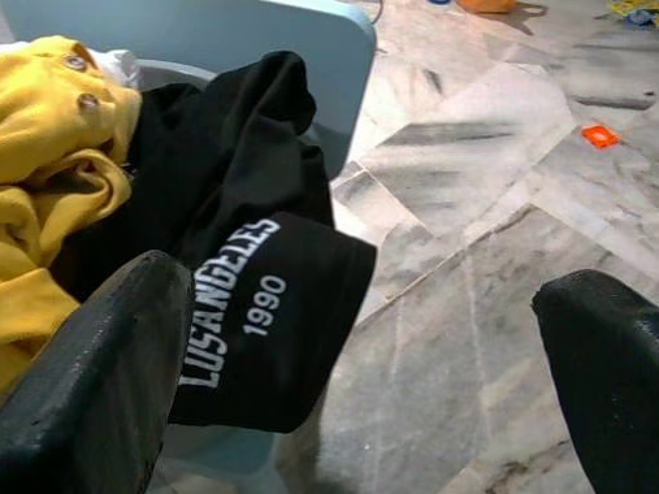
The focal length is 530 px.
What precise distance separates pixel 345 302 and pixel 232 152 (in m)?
0.14

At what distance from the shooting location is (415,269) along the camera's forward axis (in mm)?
1060

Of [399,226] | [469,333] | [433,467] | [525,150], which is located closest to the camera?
[433,467]

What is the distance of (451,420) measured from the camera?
865 mm

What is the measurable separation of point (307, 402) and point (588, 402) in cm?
25.9

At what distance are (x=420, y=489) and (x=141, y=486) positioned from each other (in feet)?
2.66

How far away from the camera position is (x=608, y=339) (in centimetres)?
7.8

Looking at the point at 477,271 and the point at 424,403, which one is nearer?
the point at 424,403

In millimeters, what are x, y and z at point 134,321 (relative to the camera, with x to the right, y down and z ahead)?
(-27, 10, 73)

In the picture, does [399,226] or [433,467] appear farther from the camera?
[399,226]

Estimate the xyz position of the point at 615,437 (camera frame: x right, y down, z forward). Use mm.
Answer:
(42, 28, 78)

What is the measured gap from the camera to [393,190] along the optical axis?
1.20m

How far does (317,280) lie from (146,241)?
112 millimetres

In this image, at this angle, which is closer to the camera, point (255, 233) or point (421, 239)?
point (255, 233)

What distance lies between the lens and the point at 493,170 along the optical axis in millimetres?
1251

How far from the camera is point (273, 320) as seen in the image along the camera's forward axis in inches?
12.77

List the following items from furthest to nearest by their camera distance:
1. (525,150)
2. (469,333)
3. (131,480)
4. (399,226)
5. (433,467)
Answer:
(525,150), (399,226), (469,333), (433,467), (131,480)

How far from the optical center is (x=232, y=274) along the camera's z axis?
320 millimetres

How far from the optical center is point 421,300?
39.90 inches

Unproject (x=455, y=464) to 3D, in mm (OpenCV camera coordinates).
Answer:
(197, 343, 822)

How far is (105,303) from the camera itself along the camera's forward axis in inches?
2.93

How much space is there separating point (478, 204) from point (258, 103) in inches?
34.53

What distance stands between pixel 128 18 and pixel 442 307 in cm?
73.1
